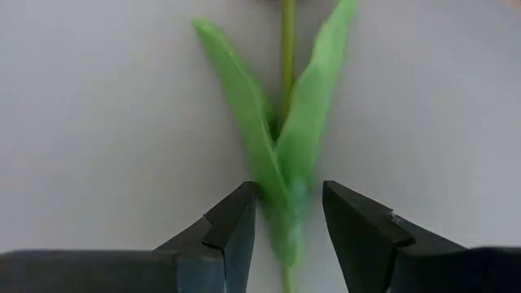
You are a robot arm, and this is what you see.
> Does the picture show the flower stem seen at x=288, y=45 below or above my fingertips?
Above.
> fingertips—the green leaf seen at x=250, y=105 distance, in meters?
0.040 meters.
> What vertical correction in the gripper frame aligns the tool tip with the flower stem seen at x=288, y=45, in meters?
Up: 0.058 meters.
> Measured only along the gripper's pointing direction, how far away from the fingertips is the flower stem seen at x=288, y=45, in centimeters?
0.7 centimeters.
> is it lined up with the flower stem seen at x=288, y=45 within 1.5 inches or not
No.
